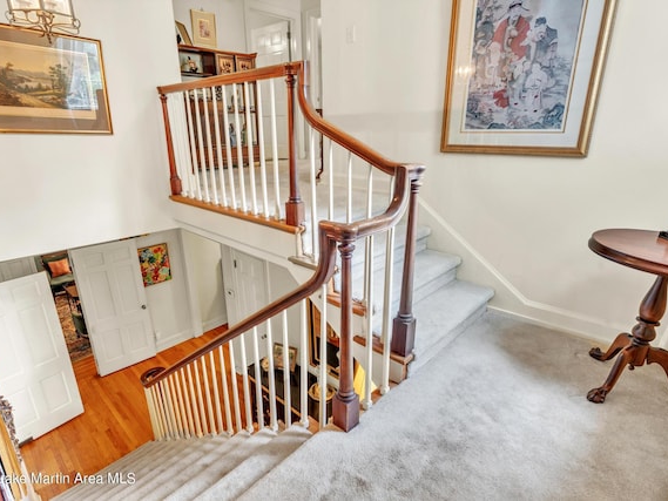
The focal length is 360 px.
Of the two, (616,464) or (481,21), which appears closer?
(616,464)

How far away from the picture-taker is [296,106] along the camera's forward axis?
2.18 metres

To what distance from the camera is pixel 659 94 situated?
1.93 m

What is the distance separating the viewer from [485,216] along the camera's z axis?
104 inches

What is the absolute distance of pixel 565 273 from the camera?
2382 millimetres

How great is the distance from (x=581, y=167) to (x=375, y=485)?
209cm

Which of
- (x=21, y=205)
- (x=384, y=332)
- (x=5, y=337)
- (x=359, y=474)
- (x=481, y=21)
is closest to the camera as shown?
(x=359, y=474)

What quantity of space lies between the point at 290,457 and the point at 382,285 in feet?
3.80

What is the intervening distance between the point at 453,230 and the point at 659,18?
1.57 metres

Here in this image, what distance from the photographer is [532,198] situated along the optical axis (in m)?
2.42

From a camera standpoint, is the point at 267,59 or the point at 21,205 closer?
the point at 21,205

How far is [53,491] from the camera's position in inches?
133

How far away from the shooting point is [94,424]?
13.6ft

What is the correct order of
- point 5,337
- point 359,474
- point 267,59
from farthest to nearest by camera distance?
point 267,59 → point 5,337 → point 359,474

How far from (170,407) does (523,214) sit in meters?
2.94

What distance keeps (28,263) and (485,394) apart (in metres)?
4.51

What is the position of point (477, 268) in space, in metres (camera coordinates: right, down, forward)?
(1.07, 0.13, 2.76)

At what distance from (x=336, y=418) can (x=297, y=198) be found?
123 centimetres

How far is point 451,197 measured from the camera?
2.79m

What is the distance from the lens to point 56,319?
3982 millimetres

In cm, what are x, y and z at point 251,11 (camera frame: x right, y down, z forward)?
(-113, -329, 496)

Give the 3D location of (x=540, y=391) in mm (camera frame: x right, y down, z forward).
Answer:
(1040, 710, 1858)

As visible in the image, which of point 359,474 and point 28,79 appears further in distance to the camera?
point 28,79
